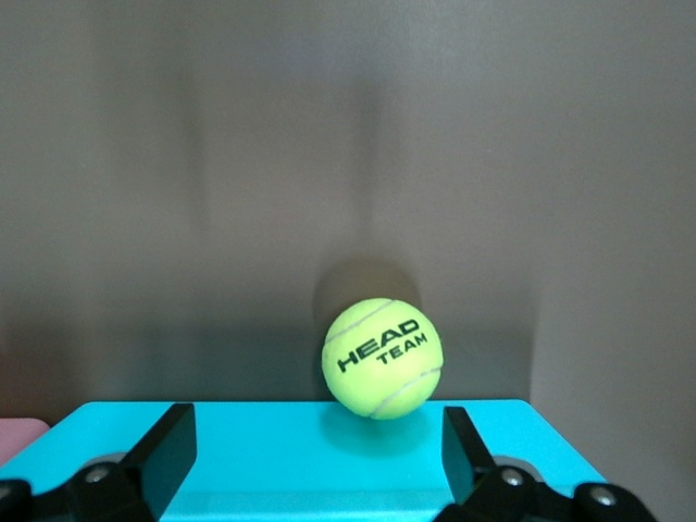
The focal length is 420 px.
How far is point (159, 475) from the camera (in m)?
0.122
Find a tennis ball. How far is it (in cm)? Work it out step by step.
Pixel: (383, 350)
Opposite edges: (324, 345), (440, 372)
Size in the image = √((440 − 324)² + (372 − 345)²) = 119 px
True size ≈ 6.2 cm
Depth = focal length × true size / size in the image = 420 × 6.2 / 119 = 21.9 cm
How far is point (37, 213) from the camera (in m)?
0.244
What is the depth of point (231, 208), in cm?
24.6
